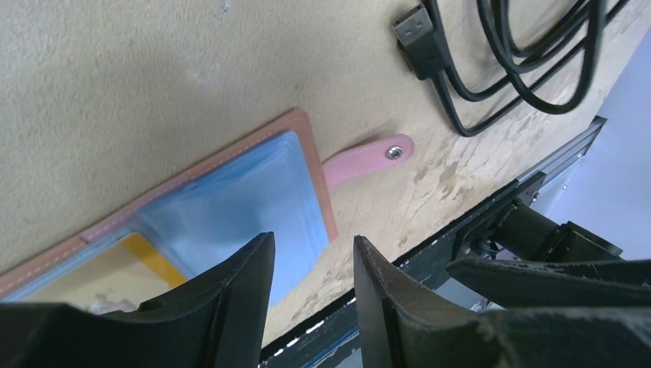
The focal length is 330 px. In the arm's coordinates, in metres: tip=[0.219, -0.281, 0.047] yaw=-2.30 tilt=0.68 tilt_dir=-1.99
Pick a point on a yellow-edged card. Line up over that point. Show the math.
Yellow-edged card: pixel (146, 257)
Spot straight below the gripper: (278, 206)
Error right in the image ~ -0.062 m
Error up in the image ~ 0.003 m
Image right, in the arm's axes = (cos(yaw), sin(yaw)) = (cos(-2.30), sin(-2.30)) = (-0.666, -0.746)
Image up, in the arm's axes = (-sin(yaw), cos(yaw)) = (0.746, -0.666)
Move = error right * image right + error up * image up = -0.062 * (-0.666, -0.746) + 0.003 * (0.746, -0.666) = (0.044, 0.044) m
Goal = tip + move = (0.219, -0.281) + (0.044, 0.044) = (0.263, -0.237) m
Distance to move = sqrt(0.044**2 + 0.044**2) = 0.062 m
Lined up already (within 0.02 m)? 0.062 >= 0.02, so no
